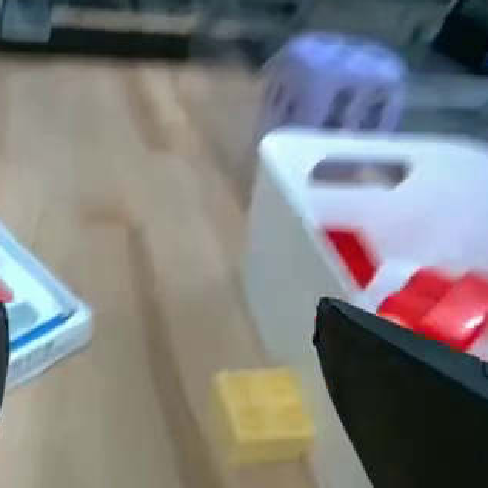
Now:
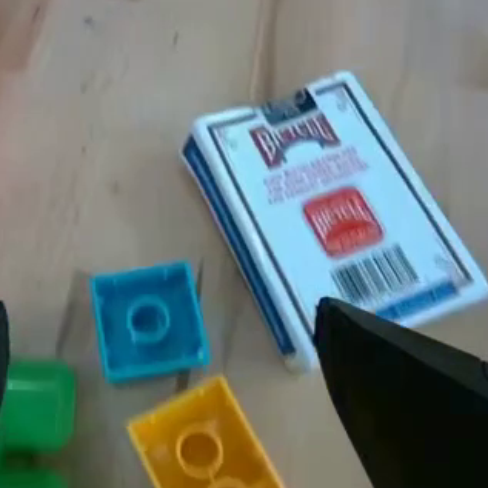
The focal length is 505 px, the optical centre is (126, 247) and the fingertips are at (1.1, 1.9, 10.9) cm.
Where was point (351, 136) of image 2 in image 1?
out of view
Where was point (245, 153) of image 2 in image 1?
out of view
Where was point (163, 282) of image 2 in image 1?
out of view
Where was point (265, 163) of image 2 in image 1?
out of view
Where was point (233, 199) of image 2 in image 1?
out of view
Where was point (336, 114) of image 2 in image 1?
out of view
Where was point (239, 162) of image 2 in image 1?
out of view
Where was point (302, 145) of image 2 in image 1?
out of view
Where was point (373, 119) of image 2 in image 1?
[5, 237]
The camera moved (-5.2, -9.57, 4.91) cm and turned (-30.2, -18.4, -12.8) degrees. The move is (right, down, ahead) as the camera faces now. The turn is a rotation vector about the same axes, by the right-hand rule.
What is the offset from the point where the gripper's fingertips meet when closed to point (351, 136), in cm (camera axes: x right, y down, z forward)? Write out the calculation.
In image 1: out of view, so can't triangulate
Depth ≈ 17.4 cm
Right of the camera = (x - centre x) * depth / focal length = (351 - 126) * 17.4 / 505 = 7.8 cm
Down from the camera = (y - centre y) * depth / focal length = (136 - 247) * 17.4 / 505 = -3.8 cm
Offset = (right, down, depth) - fingertips = (7.8, -3.8, 17.4) - (1.1, 1.9, 10.9) = (6.7, -5.7, 6.5) cm
Would closing now pinch that exact spot? no
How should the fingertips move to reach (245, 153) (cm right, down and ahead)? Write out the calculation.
In image 1: out of view, so can't triangulate
Depth ≈ 17.2 cm
Right of the camera = (x - centre x) * depth / focal length = (245 - 126) * 17.2 / 505 = 4.1 cm
Down from the camera = (y - centre y) * depth / focal length = (153 - 247) * 17.2 / 505 = -3.2 cm
Offset = (right, down, depth) - fingertips = (4.1, -3.2, 17.2) - (1.1, 1.9, 10.9) = (3.0, -5.1, 6.3) cm
Would closing now pinch that exact spot? no
